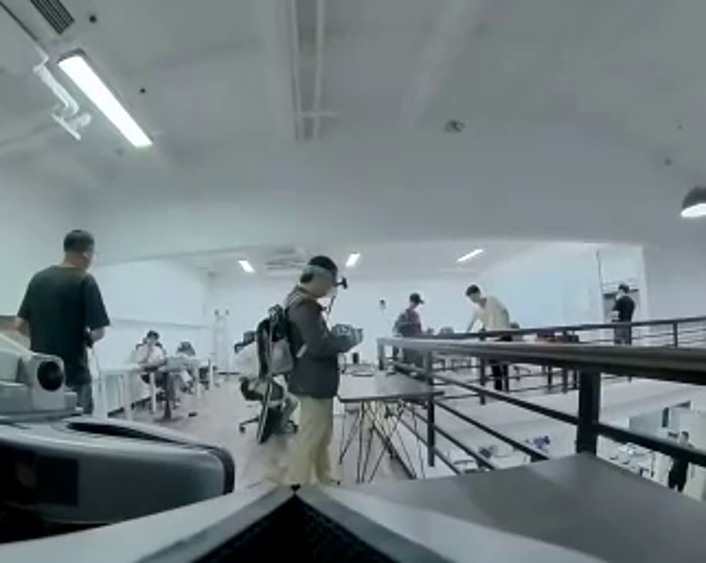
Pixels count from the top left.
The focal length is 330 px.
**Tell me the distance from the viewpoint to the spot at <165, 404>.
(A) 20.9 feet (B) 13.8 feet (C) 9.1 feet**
B

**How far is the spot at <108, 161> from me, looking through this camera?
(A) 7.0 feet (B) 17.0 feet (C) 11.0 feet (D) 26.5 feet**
C

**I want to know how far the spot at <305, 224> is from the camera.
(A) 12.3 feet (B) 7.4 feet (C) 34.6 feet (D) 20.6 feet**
A

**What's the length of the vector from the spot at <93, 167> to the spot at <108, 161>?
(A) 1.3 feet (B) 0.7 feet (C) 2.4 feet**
B

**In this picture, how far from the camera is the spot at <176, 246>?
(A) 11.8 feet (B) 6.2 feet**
A

